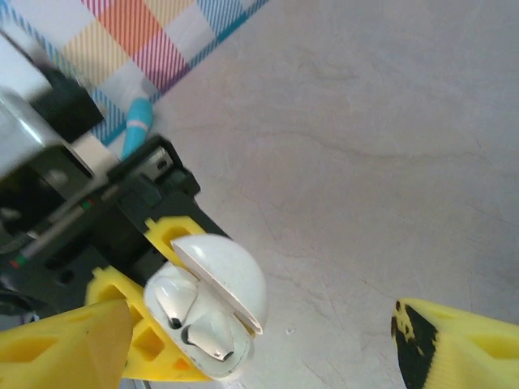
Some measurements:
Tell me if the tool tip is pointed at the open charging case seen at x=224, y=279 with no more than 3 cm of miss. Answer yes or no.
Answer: Yes.
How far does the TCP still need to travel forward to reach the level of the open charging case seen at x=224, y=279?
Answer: Around 1.6 cm.
